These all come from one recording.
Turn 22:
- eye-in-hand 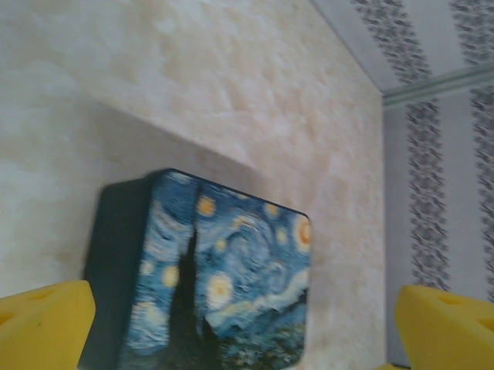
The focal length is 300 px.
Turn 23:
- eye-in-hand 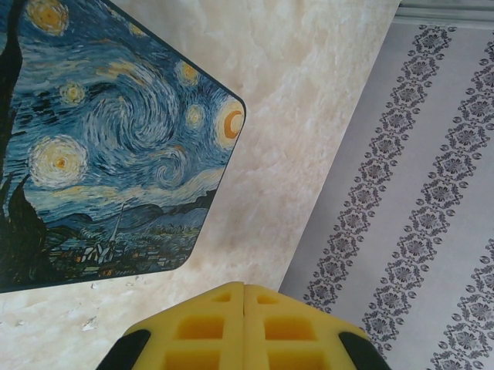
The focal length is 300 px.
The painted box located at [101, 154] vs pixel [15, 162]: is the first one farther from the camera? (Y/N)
Y

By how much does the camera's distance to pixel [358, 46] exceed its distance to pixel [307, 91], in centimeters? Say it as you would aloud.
Nine centimetres

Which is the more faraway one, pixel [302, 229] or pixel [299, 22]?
Pixel [302, 229]

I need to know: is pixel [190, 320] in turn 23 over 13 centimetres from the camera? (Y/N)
N

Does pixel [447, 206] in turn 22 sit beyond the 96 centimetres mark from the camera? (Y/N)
N

